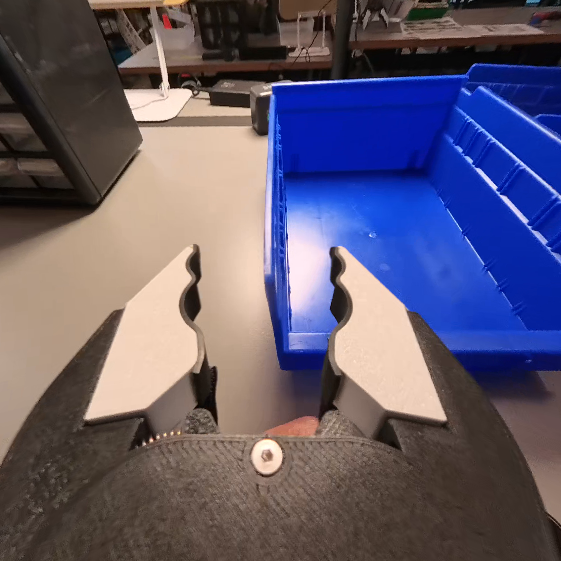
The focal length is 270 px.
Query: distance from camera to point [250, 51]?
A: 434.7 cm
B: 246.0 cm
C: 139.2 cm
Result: C
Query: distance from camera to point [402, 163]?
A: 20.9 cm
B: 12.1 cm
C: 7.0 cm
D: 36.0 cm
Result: D
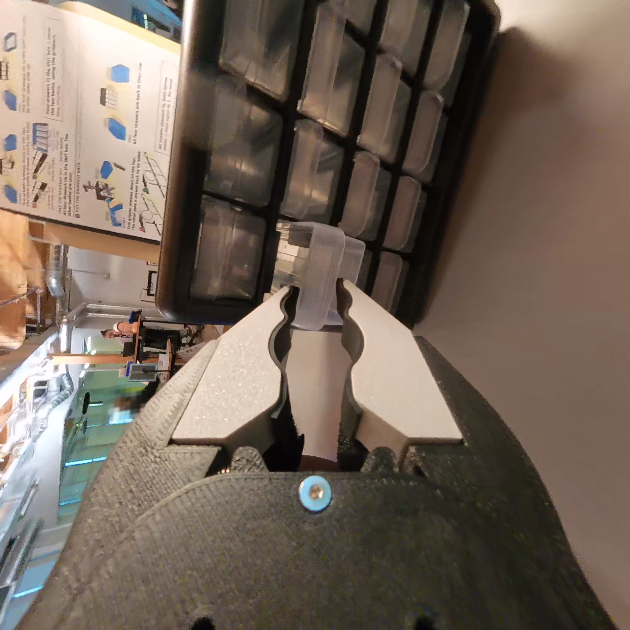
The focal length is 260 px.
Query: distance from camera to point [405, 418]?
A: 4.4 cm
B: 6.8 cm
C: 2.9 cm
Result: B
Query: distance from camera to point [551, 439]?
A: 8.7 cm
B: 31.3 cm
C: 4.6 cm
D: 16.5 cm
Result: D
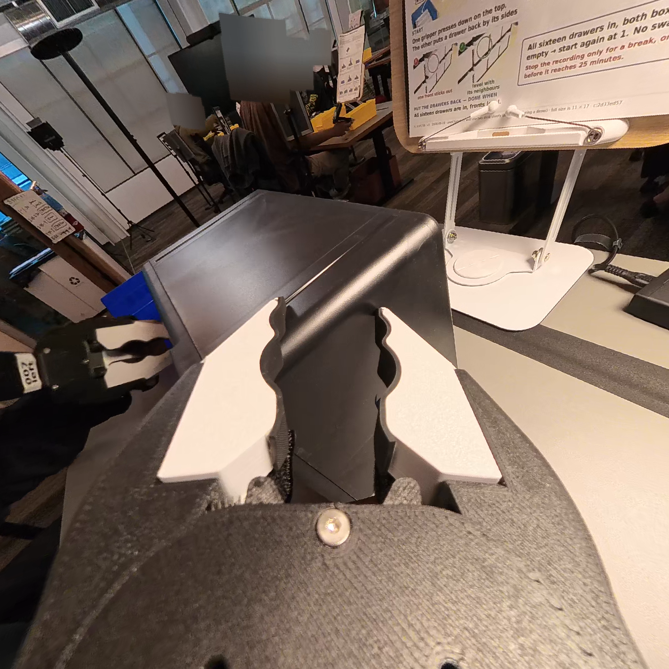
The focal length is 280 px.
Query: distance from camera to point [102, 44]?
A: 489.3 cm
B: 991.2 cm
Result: A
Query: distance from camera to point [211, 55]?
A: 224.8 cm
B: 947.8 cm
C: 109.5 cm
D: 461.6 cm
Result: D
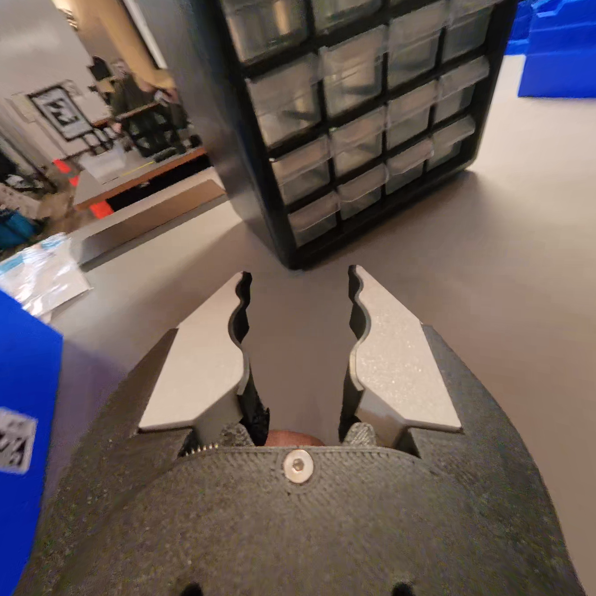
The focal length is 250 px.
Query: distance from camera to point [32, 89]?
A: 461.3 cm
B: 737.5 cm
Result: A
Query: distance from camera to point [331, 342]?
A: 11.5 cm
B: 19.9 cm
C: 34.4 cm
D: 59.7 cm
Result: B
